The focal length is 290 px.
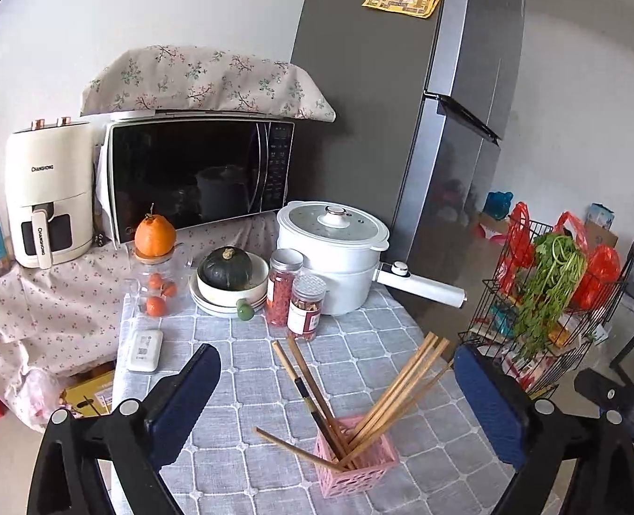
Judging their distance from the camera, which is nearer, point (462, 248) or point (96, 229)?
point (96, 229)

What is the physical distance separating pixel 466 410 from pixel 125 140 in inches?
31.06

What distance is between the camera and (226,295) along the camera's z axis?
50.7 centimetres

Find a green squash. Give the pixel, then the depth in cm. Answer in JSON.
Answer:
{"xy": [227, 273], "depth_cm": 53.4}

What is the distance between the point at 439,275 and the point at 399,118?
0.681 metres

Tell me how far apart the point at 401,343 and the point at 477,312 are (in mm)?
338

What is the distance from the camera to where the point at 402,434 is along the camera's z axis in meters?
0.368

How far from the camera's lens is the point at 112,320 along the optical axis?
1.862 ft

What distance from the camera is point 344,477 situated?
9.04 inches

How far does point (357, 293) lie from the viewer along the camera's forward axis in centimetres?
58.8

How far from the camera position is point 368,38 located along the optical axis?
0.642 m

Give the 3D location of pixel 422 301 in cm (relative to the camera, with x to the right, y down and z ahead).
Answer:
(41.6, 17.4, 107.9)

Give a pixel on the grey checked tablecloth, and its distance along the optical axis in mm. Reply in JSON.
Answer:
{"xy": [246, 383], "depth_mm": 424}

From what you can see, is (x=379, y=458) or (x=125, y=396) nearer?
(x=379, y=458)

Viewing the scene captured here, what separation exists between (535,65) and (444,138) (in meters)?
2.615

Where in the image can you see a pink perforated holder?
(357, 467)

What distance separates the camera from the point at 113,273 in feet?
1.793

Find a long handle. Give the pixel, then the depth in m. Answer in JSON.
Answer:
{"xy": [421, 284], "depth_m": 0.578}

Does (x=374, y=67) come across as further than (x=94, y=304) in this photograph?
Yes

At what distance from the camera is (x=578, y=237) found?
399mm

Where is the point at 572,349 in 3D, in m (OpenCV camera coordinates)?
(0.569, 0.204, 0.431)
